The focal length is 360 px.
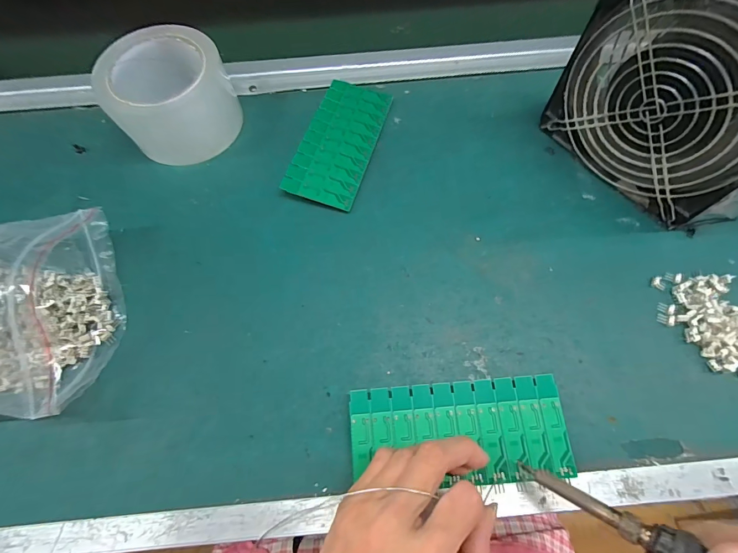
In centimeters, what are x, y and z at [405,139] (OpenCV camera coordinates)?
(3.5, -13.0, 34.5)

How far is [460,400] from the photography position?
0.797 ft

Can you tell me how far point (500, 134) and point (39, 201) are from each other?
0.435 metres

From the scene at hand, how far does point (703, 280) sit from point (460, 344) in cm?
19.4

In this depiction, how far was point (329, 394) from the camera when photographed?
25.6cm

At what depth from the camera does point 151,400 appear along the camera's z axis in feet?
0.842

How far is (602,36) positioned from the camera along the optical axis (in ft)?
0.858

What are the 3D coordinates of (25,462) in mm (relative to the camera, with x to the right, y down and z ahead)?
(-234, 126, 247)

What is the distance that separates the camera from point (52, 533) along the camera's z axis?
227mm

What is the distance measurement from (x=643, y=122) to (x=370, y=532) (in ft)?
1.057

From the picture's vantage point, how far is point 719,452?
0.235 metres

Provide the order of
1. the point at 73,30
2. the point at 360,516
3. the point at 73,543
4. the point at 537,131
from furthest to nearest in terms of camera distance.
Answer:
1. the point at 73,30
2. the point at 537,131
3. the point at 73,543
4. the point at 360,516

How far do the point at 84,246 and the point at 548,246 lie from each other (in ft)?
1.226

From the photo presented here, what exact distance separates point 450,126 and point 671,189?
186mm

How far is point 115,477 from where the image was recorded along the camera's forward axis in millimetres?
244

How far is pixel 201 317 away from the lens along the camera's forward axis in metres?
0.280

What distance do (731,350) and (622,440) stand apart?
0.104 metres

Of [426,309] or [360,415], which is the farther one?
[426,309]

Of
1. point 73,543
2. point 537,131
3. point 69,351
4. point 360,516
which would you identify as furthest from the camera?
point 537,131

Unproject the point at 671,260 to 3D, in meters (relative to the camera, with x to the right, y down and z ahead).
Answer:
(0.243, -0.013, 0.291)

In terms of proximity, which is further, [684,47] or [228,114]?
[228,114]

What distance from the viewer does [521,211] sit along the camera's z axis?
30.9cm

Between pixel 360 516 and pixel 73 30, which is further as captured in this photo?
pixel 73 30
